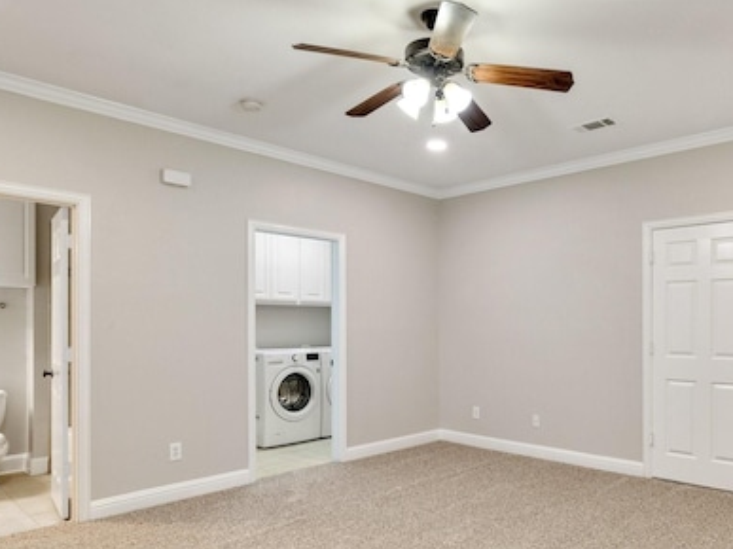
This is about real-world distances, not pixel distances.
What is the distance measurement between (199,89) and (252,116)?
0.46m

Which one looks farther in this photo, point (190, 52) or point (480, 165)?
point (480, 165)

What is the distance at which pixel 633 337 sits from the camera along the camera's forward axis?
4336mm

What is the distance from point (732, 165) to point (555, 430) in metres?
2.55

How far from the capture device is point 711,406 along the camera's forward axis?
3.83 metres

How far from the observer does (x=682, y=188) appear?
411 centimetres

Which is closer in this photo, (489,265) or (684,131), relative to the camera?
(684,131)

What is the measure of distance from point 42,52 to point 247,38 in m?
1.09

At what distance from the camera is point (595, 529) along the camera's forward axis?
10.3ft

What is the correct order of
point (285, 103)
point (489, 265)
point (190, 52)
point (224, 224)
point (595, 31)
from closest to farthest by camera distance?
point (595, 31)
point (190, 52)
point (285, 103)
point (224, 224)
point (489, 265)

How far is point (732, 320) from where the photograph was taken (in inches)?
149

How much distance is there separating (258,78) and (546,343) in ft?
10.3

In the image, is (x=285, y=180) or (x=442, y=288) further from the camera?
(x=442, y=288)

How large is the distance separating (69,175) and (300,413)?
3108mm

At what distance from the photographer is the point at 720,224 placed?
12.8ft

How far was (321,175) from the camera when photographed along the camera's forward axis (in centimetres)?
514

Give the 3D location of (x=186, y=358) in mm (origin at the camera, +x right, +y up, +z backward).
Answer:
(-1225, -607, -4282)

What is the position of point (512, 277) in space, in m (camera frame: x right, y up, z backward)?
(1.38, -0.03, -5.28)

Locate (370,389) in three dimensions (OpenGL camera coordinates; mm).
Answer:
(57, -1064, -5323)

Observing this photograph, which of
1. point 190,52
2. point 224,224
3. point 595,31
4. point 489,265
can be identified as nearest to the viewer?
point 595,31

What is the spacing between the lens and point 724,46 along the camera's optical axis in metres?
2.73

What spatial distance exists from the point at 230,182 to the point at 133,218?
761 mm

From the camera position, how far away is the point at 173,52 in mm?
3251
